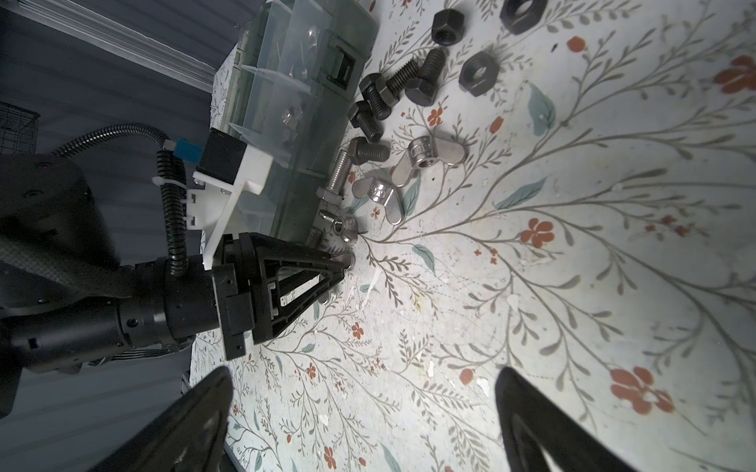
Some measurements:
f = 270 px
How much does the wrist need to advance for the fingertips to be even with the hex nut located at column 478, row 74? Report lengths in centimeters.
Estimated 14.0 centimeters.
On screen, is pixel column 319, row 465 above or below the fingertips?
In the image, pixel column 319, row 465 is below the fingertips.
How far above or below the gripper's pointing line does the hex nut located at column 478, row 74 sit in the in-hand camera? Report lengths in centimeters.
Target offset 9.5 centimeters up.
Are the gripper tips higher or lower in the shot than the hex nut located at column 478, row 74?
In the shot, the gripper tips appear lower than the hex nut located at column 478, row 74.
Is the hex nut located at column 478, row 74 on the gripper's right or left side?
That's right.
